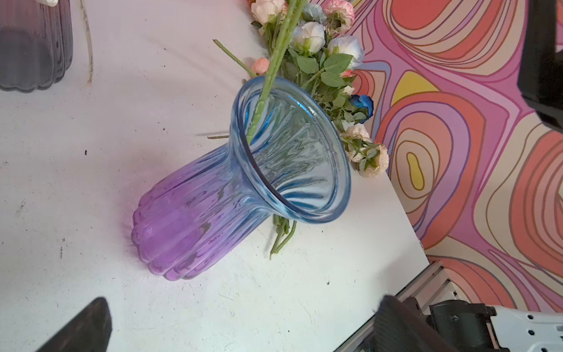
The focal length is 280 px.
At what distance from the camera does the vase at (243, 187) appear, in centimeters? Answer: ~16.8 centimetres
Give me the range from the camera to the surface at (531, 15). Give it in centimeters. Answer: ~16.7 centimetres
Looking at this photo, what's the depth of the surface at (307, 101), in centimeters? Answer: ~21.5 centimetres
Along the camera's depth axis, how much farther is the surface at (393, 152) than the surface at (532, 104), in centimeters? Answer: ~62.7 centimetres
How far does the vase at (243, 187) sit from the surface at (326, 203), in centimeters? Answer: ~5.8 centimetres
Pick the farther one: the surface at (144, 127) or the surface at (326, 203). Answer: The surface at (144, 127)
